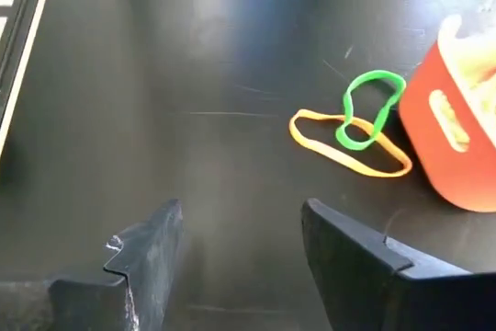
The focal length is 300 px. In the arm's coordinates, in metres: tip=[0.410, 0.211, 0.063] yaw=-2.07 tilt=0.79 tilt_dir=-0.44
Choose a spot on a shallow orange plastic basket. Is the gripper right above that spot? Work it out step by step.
Shallow orange plastic basket: pixel (469, 171)
Where the gripper would land: (242, 245)
Offset right in the picture ~ 0.106 m
Offset up in the picture ~ 0.026 m
Picture right, in the arm's axes = (cos(yaw), sin(yaw)) = (cos(-2.07), sin(-2.07)) = (-0.479, -0.878)
Picture up, in the arm's axes = (-sin(yaw), cos(yaw)) = (0.878, -0.479)
Move = offset right * picture right + offset up * picture up = 0.106 * (-0.479, -0.878) + 0.026 * (0.878, -0.479) = (-0.028, -0.106) m
New position = tip + move = (0.410, 0.211) + (-0.028, -0.106) = (0.382, 0.105) m
Distance to move = sqrt((-0.028)**2 + (-0.106)**2) = 0.110 m
Lined up (within 0.02 m)? 0.110 >= 0.02, so no
